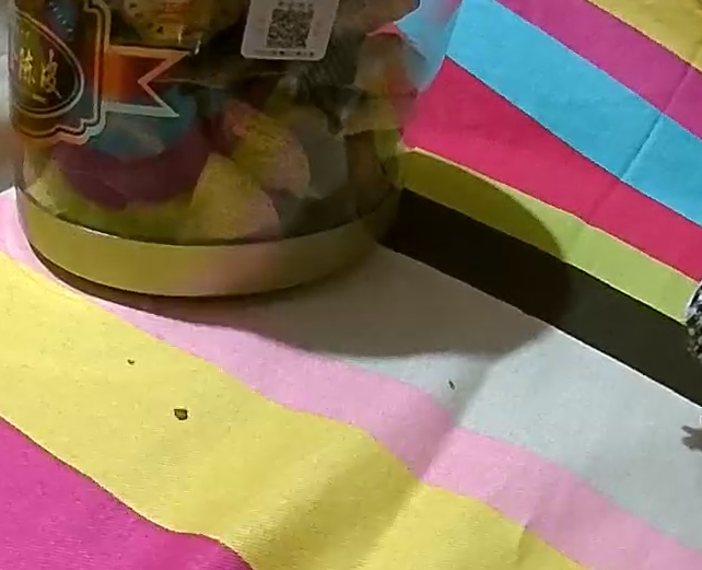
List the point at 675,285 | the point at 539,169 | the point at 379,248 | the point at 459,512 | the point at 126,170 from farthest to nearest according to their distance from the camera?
the point at 539,169 → the point at 675,285 → the point at 379,248 → the point at 126,170 → the point at 459,512

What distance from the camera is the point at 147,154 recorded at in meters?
0.17

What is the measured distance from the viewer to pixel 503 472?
0.16m

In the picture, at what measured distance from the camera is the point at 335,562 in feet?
0.43

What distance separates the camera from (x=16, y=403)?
15.4cm

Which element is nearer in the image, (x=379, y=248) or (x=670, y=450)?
(x=670, y=450)

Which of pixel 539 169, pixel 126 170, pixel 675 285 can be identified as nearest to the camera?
pixel 126 170

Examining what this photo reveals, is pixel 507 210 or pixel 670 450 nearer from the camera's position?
pixel 670 450

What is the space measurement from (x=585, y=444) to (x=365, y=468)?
6.4 cm

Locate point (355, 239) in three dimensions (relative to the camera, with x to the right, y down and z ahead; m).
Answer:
(0.001, -0.014, 0.211)

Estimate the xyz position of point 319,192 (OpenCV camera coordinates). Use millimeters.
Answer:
(-9, -26, 188)

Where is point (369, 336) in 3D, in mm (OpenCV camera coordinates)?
(5, 15, 193)

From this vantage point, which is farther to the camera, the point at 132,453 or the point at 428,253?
the point at 428,253

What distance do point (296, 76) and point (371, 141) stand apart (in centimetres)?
3.9

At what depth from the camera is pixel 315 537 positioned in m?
0.14

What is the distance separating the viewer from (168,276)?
0.18 meters

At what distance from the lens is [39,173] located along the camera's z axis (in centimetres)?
18.1

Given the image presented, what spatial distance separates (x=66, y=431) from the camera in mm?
149

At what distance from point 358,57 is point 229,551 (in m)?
0.12

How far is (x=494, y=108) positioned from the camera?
0.34 meters

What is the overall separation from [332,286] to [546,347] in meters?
0.07

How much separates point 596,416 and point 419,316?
0.06 metres
